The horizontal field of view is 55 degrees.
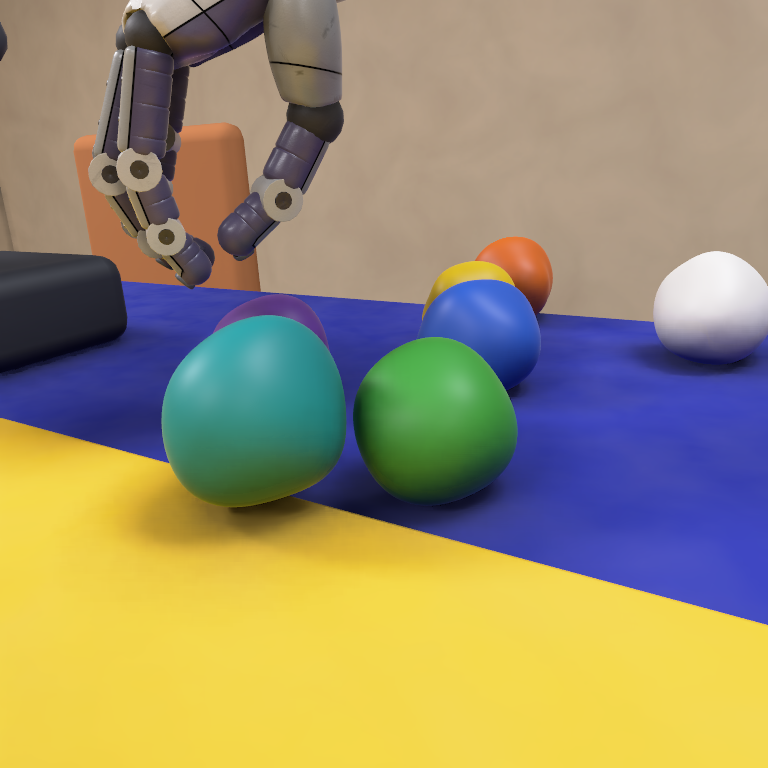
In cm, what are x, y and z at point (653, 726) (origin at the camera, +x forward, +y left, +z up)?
(14.4, -5.3, -6.7)

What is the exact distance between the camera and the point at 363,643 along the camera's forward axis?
6.82 inches

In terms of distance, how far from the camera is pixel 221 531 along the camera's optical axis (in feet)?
0.750

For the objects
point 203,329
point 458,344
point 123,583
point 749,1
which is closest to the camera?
point 123,583

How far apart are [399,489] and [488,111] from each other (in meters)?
2.952

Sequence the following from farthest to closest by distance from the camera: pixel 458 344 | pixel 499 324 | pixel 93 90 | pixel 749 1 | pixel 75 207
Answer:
pixel 75 207 → pixel 93 90 → pixel 749 1 → pixel 499 324 → pixel 458 344

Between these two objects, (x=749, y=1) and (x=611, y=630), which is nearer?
(x=611, y=630)

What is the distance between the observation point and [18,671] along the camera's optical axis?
17.1cm

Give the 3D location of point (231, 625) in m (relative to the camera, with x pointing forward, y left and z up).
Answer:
(0.183, 0.038, -0.060)

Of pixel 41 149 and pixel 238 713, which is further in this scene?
pixel 41 149

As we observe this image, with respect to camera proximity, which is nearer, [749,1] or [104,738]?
[104,738]

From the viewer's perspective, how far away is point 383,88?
3.164 meters

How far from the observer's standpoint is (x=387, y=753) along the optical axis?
0.142 meters

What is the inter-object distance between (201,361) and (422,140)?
3.105 m

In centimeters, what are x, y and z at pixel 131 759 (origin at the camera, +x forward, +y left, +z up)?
(14.4, 5.0, -7.4)

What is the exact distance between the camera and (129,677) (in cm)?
16.7

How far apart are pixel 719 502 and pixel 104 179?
0.249m

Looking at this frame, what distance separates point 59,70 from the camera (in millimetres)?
4283

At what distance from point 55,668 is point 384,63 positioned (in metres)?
3.286

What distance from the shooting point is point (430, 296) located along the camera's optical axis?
417mm

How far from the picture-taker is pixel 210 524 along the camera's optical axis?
0.233 metres

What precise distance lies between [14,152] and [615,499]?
5.368 meters

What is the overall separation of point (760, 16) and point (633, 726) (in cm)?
278.8
